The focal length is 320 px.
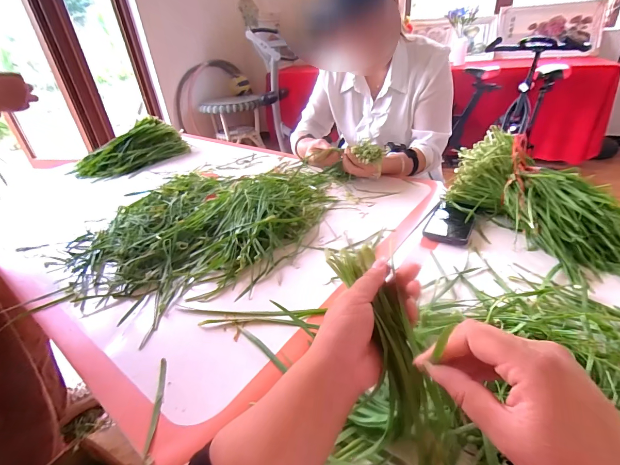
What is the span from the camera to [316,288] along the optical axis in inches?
20.12

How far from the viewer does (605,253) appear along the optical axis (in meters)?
0.509

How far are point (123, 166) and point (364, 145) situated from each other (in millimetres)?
806

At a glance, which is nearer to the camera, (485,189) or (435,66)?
(485,189)

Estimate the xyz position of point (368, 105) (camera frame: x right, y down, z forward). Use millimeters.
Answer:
(179, -390, 992)

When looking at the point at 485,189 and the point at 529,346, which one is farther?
the point at 485,189

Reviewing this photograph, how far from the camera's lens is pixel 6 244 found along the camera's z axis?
0.745 meters

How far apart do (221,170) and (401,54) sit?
2.047 ft

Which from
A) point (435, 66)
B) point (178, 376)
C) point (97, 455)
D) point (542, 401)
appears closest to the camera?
point (542, 401)

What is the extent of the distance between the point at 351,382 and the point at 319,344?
0.136ft

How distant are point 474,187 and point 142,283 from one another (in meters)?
0.653

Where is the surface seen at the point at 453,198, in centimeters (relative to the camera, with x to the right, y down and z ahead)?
(30.1, -7.1, 67.6)

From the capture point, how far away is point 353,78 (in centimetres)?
98.5

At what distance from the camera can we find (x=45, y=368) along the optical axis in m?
0.962

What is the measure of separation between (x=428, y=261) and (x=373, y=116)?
603 millimetres

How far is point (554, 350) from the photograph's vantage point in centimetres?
19.8

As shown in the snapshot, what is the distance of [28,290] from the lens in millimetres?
606

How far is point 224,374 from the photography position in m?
0.397

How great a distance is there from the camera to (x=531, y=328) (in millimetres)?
375

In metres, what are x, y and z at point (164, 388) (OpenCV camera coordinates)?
(-0.176, 0.189, 0.389)

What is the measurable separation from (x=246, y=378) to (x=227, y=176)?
672 millimetres

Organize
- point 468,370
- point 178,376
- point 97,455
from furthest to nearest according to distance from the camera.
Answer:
point 97,455, point 178,376, point 468,370
